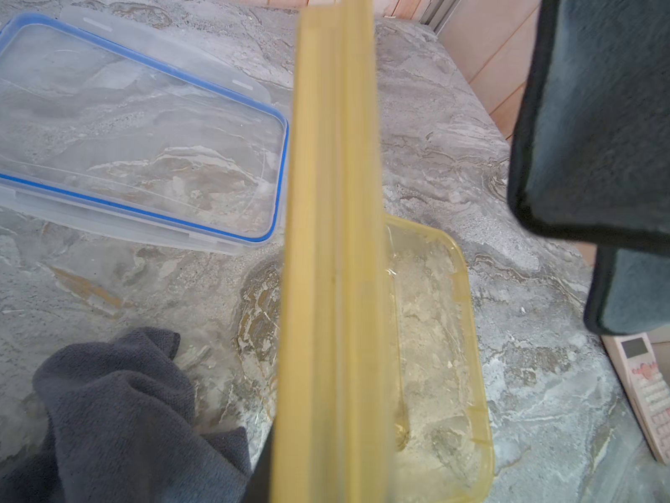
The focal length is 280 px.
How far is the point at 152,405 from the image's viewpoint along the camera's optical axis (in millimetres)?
124

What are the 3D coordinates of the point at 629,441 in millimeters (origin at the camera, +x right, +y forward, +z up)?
(338, 347, -206)

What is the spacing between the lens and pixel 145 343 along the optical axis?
0.15 meters

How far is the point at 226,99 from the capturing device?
278 millimetres

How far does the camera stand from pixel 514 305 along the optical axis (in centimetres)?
34.9

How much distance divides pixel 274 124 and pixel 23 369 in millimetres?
263

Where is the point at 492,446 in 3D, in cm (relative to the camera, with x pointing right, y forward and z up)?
(13.9, 25.9, -16.3)

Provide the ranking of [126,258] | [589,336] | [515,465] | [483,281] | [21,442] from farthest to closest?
[589,336]
[483,281]
[515,465]
[126,258]
[21,442]

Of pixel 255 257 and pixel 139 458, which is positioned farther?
pixel 255 257

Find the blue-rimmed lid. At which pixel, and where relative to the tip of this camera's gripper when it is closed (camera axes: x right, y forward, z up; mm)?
(106, 130), offset (-177, 121, 143)

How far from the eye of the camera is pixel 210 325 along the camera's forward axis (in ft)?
0.65

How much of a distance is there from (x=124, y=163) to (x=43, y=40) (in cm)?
12.4

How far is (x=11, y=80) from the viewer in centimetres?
19.8

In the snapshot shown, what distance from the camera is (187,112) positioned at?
253mm

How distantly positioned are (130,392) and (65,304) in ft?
0.31

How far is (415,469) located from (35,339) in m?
0.28

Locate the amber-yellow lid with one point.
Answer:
(333, 260)

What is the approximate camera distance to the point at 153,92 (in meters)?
0.24

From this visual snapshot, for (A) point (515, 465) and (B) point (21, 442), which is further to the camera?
(A) point (515, 465)
